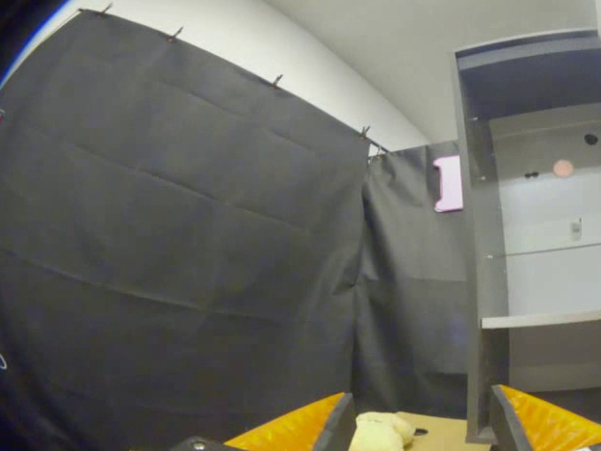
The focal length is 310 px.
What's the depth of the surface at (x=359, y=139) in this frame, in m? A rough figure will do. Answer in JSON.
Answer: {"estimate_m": 1.60}
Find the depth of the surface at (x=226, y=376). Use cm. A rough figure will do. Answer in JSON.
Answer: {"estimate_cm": 89}
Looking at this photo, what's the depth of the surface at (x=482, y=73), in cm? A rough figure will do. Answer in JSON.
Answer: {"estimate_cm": 54}
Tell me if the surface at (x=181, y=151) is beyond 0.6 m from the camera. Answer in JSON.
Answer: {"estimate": true}
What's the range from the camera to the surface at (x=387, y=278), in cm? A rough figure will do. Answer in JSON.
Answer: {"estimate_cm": 114}
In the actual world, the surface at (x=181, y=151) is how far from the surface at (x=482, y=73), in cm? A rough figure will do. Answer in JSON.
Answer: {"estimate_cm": 95}
